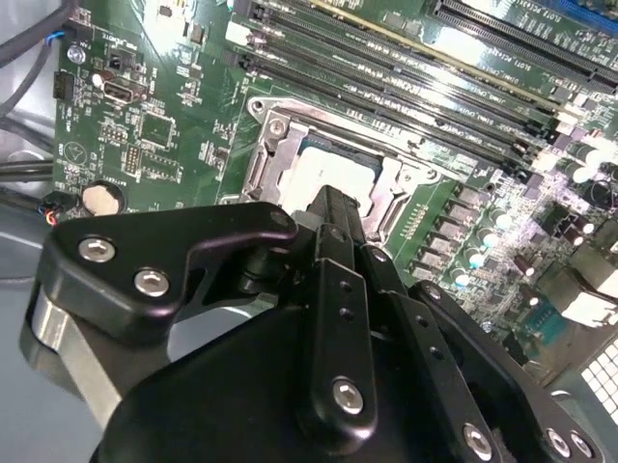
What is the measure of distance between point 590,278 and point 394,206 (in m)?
0.110

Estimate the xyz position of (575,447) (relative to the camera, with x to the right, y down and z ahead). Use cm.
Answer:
(5.6, 4.5, 7.9)

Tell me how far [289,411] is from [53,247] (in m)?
0.050

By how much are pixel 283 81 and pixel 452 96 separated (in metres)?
0.080

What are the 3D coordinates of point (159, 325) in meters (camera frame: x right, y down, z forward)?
(-0.026, 0.017, 0.068)

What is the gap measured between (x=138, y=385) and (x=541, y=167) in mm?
188

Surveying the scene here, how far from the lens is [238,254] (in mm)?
103

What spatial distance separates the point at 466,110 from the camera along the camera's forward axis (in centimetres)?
18.2

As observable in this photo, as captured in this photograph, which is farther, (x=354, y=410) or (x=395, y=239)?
(x=395, y=239)

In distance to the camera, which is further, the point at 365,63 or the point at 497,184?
the point at 497,184

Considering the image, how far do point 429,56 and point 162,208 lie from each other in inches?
6.31

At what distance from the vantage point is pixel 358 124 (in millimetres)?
188

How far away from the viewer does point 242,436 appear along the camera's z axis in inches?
2.23

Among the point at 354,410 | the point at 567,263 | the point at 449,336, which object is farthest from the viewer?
the point at 567,263

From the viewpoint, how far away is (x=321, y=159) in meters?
0.192

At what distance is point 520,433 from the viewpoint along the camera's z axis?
0.082 m

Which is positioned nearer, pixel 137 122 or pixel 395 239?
pixel 137 122

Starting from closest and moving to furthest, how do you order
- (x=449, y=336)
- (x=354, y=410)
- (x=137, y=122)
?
(x=354, y=410) < (x=449, y=336) < (x=137, y=122)

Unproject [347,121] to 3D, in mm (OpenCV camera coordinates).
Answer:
(19, -53, 187)

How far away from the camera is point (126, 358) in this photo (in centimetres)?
6.6

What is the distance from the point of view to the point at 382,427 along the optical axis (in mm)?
68

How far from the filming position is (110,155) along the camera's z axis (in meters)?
0.205

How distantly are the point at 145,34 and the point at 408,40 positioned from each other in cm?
12.1
